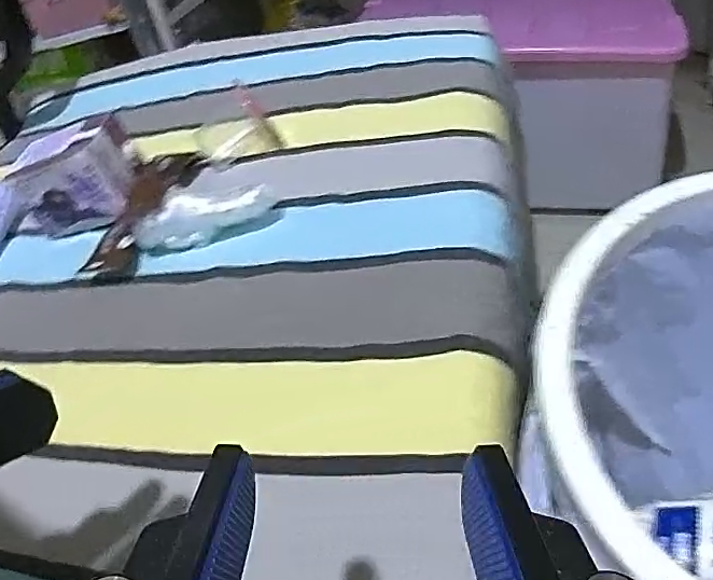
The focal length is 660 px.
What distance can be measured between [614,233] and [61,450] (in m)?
0.25

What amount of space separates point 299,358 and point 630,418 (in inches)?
6.17

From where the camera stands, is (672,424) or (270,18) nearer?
(672,424)

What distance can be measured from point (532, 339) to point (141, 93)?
1.244ft

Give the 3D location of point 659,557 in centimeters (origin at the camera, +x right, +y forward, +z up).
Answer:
(8.5, 16.1, -7.5)

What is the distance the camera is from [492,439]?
0.22m

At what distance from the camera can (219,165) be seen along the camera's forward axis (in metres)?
0.39

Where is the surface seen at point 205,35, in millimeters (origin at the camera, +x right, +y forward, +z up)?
(-302, 1234, 511)

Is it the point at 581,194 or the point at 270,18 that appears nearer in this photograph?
the point at 581,194

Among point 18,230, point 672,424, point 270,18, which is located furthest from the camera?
point 270,18

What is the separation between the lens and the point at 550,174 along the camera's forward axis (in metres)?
1.02

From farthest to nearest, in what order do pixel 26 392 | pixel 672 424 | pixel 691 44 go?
1. pixel 691 44
2. pixel 672 424
3. pixel 26 392

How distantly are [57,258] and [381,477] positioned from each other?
0.24 m

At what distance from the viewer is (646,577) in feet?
0.52

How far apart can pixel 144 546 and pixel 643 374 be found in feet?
0.89

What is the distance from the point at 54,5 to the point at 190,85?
80.1 cm

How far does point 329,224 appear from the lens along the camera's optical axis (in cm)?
31.8

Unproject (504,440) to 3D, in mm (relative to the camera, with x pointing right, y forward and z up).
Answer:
(50, 218, -51)

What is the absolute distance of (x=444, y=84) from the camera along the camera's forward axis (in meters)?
0.41

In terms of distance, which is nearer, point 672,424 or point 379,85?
point 672,424

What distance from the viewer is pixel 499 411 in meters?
0.23

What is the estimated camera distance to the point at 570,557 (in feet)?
0.28

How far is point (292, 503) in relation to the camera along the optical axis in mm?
208
